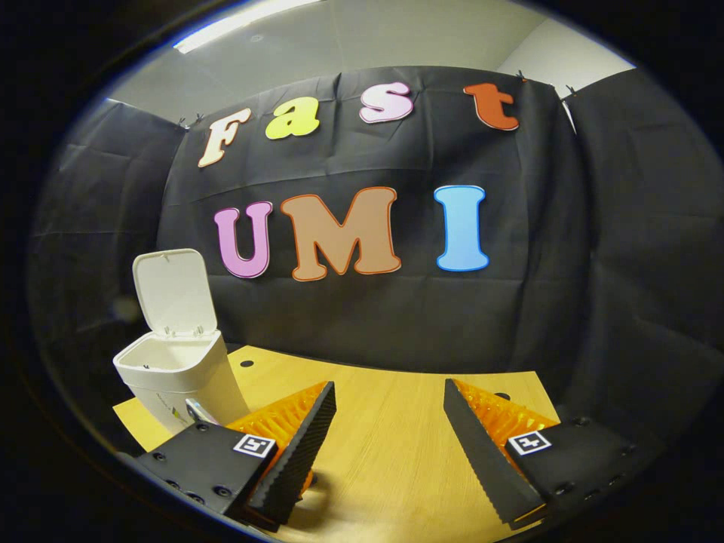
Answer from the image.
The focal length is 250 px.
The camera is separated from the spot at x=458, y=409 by 11.1 cm.
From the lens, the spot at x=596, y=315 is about 52.1 cm away.
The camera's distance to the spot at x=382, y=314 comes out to 73.8 cm.
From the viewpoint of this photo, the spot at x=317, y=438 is 9.4 cm away.
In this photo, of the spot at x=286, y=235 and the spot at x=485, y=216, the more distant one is the spot at x=286, y=235.
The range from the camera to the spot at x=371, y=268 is 73.4 cm.
